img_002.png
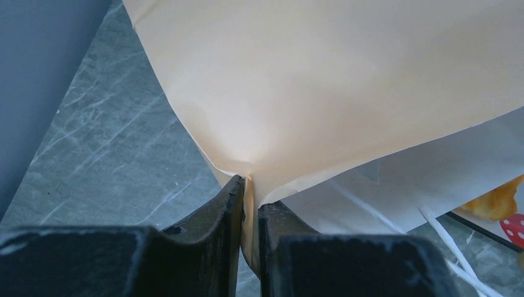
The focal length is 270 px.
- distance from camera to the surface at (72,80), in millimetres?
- 339 millimetres.
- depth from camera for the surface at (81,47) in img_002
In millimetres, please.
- 337 millimetres.
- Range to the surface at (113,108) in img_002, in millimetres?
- 332 millimetres.
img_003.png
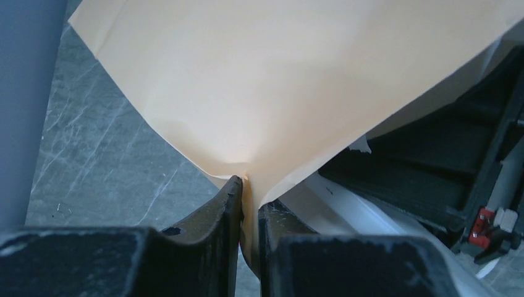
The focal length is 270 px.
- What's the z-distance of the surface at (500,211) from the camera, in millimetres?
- 118 millimetres.
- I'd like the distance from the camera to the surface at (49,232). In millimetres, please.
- 33 millimetres.
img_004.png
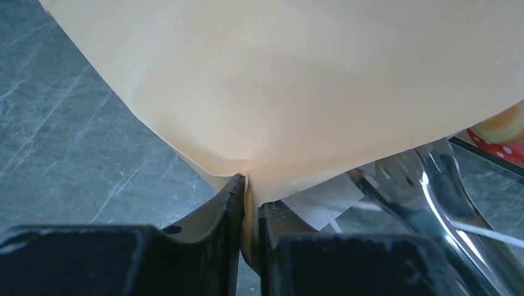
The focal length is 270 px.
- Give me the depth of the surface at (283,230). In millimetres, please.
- 74 millimetres.
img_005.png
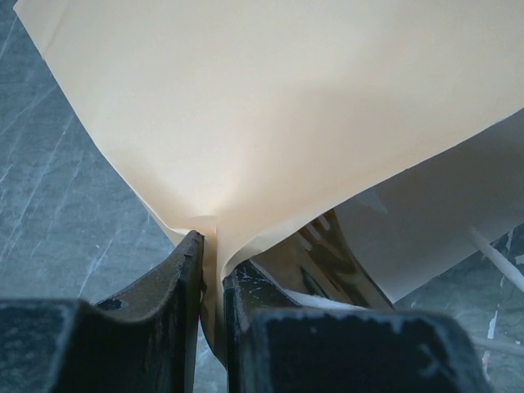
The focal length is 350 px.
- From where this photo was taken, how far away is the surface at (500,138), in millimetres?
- 232 millimetres.
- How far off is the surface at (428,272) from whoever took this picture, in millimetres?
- 254 millimetres.
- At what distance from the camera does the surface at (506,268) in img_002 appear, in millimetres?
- 280 millimetres.
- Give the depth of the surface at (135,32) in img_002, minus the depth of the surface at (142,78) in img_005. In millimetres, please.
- 131 millimetres.
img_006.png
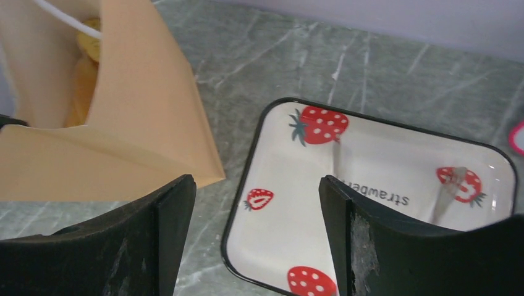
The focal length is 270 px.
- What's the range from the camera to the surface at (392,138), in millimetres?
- 390 millimetres.
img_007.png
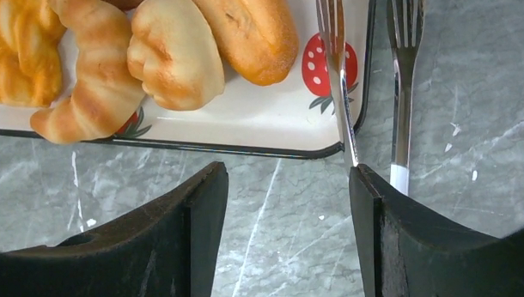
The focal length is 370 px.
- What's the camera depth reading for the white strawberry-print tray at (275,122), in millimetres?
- 303 millimetres.
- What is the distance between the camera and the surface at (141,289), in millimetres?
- 79 millimetres.
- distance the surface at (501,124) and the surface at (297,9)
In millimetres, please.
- 187 millimetres.
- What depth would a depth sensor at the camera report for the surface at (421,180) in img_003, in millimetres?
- 146 millimetres.
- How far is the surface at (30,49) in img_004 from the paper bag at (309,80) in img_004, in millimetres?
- 286 millimetres.
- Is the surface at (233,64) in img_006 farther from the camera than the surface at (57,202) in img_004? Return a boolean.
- True
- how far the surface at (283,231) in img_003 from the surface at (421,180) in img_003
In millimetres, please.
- 110 millimetres.
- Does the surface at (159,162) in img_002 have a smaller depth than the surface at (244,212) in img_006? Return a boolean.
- True
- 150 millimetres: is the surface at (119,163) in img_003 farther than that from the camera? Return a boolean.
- True
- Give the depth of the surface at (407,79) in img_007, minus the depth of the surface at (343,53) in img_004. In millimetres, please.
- 63 millimetres.
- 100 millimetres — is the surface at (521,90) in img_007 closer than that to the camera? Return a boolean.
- False
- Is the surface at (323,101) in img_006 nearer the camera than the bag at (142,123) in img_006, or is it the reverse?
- The bag at (142,123) in img_006.
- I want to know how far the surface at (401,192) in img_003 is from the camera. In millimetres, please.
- 146 millimetres.
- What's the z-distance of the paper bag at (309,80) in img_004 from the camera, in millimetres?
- 202 millimetres.
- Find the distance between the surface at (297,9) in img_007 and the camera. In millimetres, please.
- 286 millimetres.
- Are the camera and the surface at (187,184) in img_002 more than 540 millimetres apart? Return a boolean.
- False
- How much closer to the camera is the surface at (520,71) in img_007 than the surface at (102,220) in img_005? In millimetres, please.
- 52 millimetres.
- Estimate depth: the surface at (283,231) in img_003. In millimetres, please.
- 72 millimetres.
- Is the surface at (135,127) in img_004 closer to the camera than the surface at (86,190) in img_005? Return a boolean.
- True
